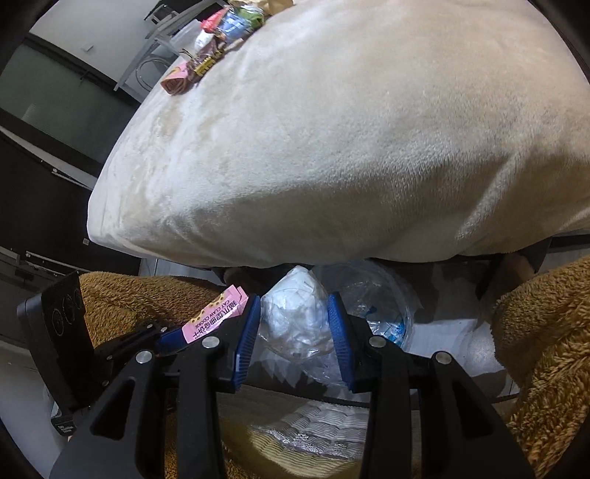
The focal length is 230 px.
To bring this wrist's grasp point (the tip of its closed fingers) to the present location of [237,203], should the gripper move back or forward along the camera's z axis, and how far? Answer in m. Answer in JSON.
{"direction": "forward", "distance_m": 0.029}

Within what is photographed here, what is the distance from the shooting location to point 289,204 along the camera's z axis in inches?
5.83

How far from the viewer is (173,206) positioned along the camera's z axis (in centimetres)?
19.0

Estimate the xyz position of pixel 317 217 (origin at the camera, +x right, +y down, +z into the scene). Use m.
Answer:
(0.018, -0.019, 0.157)

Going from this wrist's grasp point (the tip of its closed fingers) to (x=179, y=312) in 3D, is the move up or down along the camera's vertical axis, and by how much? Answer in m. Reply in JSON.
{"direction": "down", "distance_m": 0.076}

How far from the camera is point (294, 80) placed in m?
0.123

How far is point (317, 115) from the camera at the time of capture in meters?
0.113

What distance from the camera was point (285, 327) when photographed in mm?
119

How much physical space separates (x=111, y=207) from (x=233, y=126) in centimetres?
29.1

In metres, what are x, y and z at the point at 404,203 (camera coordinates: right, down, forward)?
(0.068, -0.025, 0.123)

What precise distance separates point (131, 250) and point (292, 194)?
323 mm

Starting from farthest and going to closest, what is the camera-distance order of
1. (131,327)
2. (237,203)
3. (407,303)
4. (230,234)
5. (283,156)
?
1. (407,303)
2. (131,327)
3. (230,234)
4. (237,203)
5. (283,156)

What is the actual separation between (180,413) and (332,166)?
127 mm

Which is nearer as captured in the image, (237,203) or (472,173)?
(472,173)

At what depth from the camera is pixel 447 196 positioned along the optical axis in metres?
0.108

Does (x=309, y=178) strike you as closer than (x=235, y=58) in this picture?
Yes

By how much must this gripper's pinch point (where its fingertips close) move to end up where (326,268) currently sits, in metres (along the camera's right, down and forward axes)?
(0.068, 0.010, 0.321)

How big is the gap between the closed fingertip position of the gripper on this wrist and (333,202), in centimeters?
6.8

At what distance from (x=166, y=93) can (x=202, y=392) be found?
1.321 ft

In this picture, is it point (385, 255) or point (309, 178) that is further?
point (385, 255)

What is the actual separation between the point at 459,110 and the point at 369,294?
0.459m

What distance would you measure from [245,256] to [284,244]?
71mm

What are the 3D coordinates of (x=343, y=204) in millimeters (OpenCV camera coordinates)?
(32, -25, 137)

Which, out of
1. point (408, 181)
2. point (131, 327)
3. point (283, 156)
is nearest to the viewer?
point (408, 181)

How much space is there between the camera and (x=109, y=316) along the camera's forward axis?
0.210 meters

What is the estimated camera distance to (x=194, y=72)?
0.593 ft

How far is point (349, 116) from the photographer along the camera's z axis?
10.4cm
